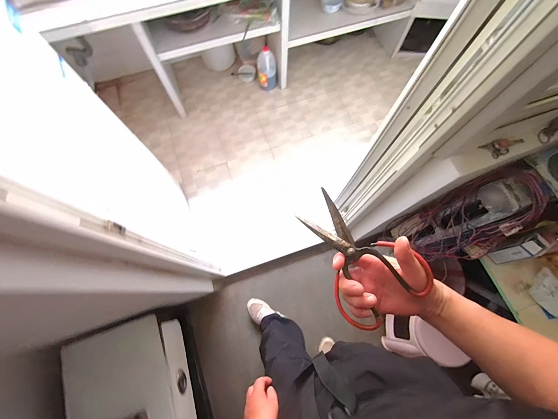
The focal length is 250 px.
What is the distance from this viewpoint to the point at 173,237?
1352 mm

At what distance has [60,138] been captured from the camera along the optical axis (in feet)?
2.513

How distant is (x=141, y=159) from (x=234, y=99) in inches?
37.97

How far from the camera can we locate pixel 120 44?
4.954 ft

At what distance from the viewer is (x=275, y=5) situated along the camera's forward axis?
1.281 meters

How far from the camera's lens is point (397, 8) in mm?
1572

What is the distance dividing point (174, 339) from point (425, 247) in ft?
3.578

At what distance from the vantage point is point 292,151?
1.664 metres

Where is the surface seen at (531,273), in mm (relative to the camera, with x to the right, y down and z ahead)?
(879, 222, 873)

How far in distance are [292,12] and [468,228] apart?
171.8cm

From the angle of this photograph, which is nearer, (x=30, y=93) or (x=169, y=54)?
(x=30, y=93)

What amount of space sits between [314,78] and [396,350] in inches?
71.21

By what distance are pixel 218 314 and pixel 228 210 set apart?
0.590 meters

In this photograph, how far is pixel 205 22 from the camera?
4.310ft

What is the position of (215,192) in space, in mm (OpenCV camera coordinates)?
(-394, -108, 1561)

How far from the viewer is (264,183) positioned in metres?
1.599

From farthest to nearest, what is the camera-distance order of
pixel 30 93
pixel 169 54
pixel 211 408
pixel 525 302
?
pixel 169 54, pixel 211 408, pixel 525 302, pixel 30 93

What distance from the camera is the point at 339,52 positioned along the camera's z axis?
1.932m

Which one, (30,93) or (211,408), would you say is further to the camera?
(211,408)

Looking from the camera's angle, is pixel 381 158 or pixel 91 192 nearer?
pixel 381 158

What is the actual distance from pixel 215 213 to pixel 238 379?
0.873m

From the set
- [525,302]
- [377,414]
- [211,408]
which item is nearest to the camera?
[377,414]

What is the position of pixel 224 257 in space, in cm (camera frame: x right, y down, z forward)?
(-30.3, 26.2, 138.1)
